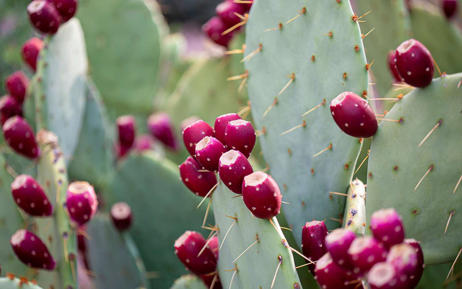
Measured point to point, the spot at 259,12 and the ripe prickly pear fruit located at 314,241 are 287 mm apart.
Measured point to point, the green cactus pad located at 62,85 and the spot at 263,57 are 332 mm apart.
Measured point to point, the spot at 234,105 and the spot at 261,46 are 349 mm apart.
The distance from the camera to the spot at 261,46 is 821 mm.
